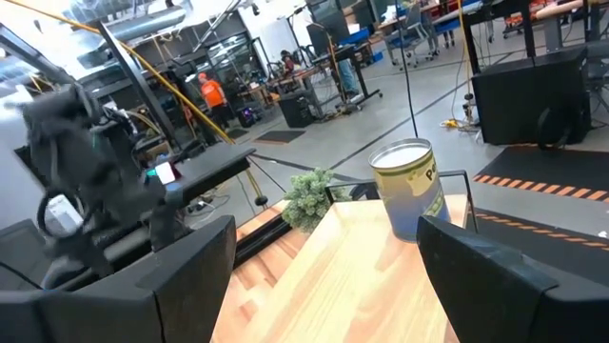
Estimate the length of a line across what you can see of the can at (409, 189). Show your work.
Physical span ≈ 5.9 cm
Endpoints: (382, 199), (437, 180)
Apparent span = √((437 − 382)² + (199 − 180)²) = 58 px
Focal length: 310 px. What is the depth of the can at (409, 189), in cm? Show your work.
Depth = focal length × physical span ÷ apparent span = 310 × 5.9 ÷ 58 = 31.5 cm
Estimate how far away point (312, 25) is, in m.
4.217
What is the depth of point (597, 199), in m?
1.531
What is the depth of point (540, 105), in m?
1.976
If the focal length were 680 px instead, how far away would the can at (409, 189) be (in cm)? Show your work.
Depth = focal length × physical span ÷ apparent span = 680 × 5.9 ÷ 58 = 69.2 cm
